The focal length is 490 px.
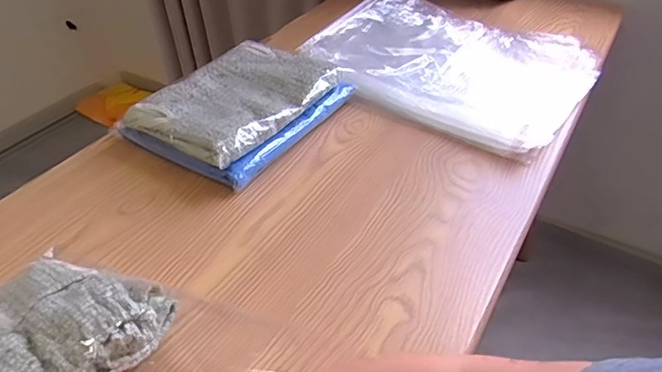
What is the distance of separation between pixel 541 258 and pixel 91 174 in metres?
1.277

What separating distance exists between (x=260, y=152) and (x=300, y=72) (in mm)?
158

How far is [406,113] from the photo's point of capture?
744 millimetres

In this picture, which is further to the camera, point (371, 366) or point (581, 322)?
point (581, 322)

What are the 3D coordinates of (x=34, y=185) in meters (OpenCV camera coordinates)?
(-0.392, 0.000, 0.644)

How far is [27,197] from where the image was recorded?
2.031 feet

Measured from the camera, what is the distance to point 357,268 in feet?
1.757

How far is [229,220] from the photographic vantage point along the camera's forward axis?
0.593 m

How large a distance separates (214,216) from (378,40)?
0.460 metres

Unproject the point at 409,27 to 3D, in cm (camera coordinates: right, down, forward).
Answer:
(14.7, -29.6, 90.7)

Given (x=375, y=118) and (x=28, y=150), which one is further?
(x=28, y=150)

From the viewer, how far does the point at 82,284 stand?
0.445 meters

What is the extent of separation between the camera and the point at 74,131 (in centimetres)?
193.5

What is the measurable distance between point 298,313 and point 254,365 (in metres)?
0.068

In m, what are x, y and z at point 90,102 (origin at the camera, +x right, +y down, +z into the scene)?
(-1.088, -0.378, 2.200)

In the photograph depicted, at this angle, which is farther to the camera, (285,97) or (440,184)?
(285,97)

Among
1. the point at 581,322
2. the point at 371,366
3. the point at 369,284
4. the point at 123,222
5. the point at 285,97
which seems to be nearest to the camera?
the point at 371,366

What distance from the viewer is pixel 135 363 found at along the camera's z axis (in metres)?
0.431

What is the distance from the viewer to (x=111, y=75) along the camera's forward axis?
2.235m

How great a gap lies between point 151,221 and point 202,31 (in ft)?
3.873

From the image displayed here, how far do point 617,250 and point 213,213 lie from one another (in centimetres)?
131.3

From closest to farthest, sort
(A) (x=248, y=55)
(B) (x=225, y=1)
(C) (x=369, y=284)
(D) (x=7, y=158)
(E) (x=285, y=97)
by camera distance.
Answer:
(C) (x=369, y=284) → (E) (x=285, y=97) → (A) (x=248, y=55) → (B) (x=225, y=1) → (D) (x=7, y=158)

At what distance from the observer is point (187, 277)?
53.5 centimetres
